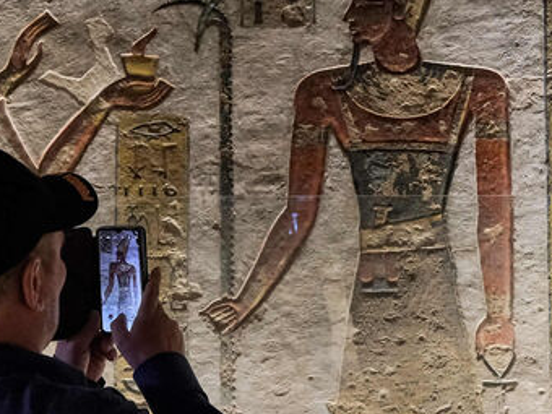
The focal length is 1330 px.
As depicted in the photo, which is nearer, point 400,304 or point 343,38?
point 400,304

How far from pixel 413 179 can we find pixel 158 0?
40.6 inches

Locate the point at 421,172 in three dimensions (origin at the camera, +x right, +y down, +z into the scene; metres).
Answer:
(0.48, -0.11, 4.47)

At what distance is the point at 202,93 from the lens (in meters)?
4.39

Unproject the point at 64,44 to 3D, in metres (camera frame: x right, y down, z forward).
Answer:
(-0.70, -0.54, 4.37)

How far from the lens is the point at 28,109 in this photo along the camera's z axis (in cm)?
434

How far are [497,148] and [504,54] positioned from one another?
0.33 metres

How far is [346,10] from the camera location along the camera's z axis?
4.47m

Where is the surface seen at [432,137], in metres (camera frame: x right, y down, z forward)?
(0.51, -0.23, 4.41)

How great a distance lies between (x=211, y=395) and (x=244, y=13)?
1.97m

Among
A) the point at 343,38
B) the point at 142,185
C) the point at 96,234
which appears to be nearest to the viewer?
the point at 96,234

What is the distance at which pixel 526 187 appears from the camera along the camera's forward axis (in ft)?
14.6

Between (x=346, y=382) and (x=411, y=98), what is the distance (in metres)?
1.84

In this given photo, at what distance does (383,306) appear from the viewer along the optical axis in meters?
2.80

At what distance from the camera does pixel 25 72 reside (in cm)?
435

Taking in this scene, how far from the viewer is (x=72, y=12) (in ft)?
14.4

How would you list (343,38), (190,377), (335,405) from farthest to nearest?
(343,38) → (335,405) → (190,377)

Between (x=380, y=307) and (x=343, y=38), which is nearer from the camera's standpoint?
(x=380, y=307)

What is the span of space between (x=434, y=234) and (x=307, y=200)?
285 mm

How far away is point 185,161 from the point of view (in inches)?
170

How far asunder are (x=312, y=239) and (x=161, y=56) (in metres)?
1.71

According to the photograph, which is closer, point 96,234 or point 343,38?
point 96,234

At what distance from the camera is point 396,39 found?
176 inches
